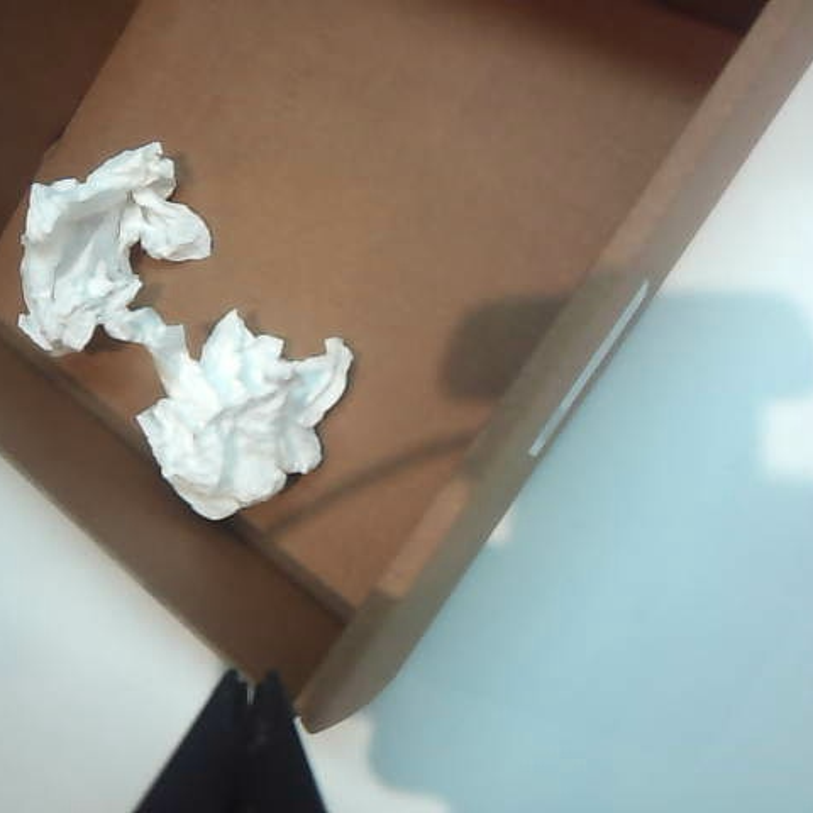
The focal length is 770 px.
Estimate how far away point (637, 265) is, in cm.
14.2
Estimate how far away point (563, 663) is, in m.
0.188
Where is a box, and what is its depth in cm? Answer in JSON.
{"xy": [459, 187], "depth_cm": 21.1}
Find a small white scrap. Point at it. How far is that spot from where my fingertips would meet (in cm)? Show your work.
Where the fingertips would meet: pixel (252, 704), depth ~ 9.6 cm
Small white scrap: pixel (83, 227), depth ~ 22.5 cm
Ahead = object depth - fingertip depth = 22.5 - 9.6 = 12.9 cm
Right of the fingertips ~ -6.1 cm
Down from the fingertips ~ -8.8 cm
Distance = sqrt(ahead**2 + right**2 + down**2) = sqrt(12.9**2 + (-6.1)**2 + (-8.8)**2) = 16.8 cm
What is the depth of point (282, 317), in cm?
22.5
